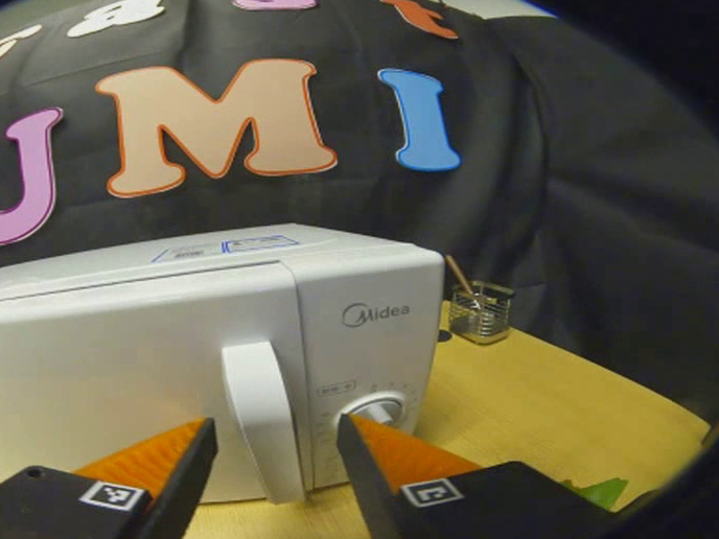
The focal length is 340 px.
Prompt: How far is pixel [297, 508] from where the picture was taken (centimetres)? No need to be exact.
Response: 19cm.

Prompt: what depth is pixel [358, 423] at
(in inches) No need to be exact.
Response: Roughly 5in from the viewpoint.

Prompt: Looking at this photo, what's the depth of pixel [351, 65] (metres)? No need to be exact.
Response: Depth: 0.49m.

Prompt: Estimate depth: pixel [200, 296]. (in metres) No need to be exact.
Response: Roughly 0.12m from the viewpoint.

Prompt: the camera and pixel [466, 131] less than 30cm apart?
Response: No.

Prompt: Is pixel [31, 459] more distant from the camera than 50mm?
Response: Yes.

